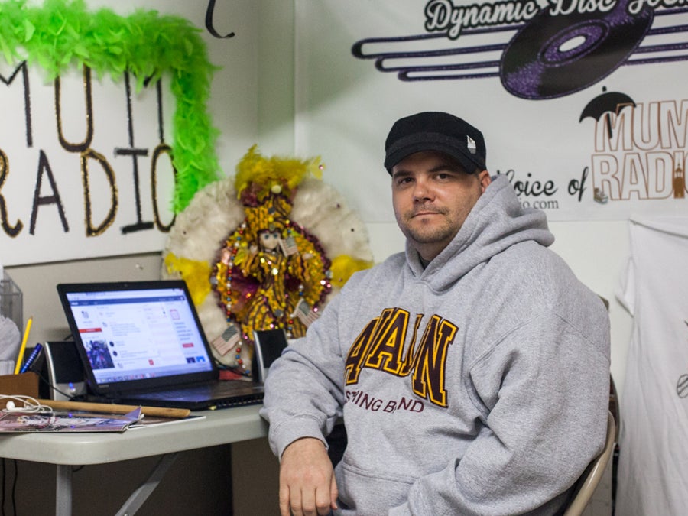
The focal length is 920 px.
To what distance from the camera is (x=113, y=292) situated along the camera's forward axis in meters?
2.14

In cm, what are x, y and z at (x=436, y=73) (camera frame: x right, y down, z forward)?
(26, -51, 256)

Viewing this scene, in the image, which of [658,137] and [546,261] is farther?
[658,137]

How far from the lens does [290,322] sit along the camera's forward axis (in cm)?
246

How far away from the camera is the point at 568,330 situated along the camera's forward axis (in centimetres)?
151

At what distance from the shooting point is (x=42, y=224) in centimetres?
225

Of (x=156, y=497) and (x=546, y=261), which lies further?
(x=156, y=497)

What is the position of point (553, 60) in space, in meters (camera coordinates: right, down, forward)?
(0.53, -0.50, 2.35)

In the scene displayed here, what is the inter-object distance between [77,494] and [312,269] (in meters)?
0.84

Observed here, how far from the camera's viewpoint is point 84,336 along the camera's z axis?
79.4 inches

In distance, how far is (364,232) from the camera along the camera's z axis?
2.55 metres

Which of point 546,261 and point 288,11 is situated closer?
point 546,261

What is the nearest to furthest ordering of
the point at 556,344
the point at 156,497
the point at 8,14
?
the point at 556,344 < the point at 8,14 < the point at 156,497

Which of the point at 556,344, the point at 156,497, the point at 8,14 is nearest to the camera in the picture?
the point at 556,344

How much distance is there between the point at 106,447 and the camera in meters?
1.51

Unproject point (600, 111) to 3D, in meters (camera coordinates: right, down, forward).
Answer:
(0.64, -0.36, 2.28)

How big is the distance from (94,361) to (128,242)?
53 cm

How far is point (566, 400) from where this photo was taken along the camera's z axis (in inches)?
57.7

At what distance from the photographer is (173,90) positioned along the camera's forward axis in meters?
2.58

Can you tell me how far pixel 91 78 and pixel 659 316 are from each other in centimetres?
152

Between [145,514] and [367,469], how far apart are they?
1.13 meters

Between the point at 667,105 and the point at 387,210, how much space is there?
0.83 m

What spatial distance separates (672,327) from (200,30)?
148 centimetres
